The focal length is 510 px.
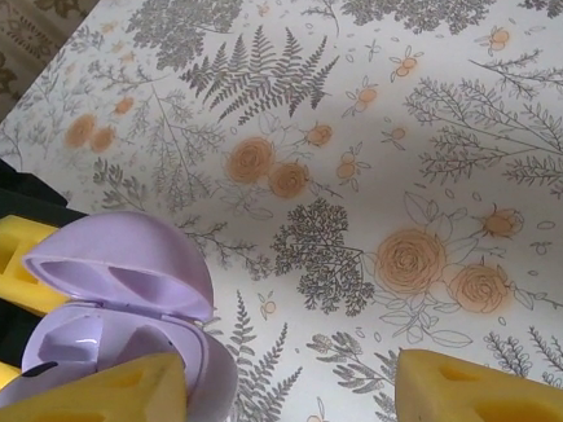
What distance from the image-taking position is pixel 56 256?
0.338 feet

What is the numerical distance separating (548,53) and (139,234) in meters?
0.302

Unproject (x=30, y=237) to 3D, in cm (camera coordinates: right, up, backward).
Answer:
(-7.0, -0.7, -14.0)

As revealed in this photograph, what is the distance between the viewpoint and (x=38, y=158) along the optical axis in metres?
0.512

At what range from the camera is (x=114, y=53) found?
534 millimetres

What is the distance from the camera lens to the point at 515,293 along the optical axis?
10.31 inches

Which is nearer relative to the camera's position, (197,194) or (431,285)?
(431,285)

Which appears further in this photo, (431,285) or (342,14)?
(342,14)

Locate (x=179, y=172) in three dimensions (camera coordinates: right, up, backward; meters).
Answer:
(-0.083, 0.031, -0.410)

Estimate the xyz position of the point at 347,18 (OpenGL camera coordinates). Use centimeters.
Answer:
(5.3, 15.5, -39.9)

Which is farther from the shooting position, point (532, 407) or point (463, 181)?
point (463, 181)

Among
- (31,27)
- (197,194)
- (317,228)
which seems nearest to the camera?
(317,228)

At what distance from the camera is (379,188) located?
322 millimetres

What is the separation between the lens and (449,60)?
1.111ft

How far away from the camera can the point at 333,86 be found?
0.375m

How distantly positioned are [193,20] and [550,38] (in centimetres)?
32.7

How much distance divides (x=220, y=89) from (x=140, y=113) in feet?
0.289

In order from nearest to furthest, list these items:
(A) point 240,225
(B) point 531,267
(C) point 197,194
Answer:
(B) point 531,267
(A) point 240,225
(C) point 197,194

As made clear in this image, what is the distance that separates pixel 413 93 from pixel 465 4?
0.081 meters

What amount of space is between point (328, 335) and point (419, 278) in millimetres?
62

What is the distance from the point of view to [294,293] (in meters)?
0.319

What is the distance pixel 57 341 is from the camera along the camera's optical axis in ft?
0.369

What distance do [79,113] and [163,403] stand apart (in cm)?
49.0
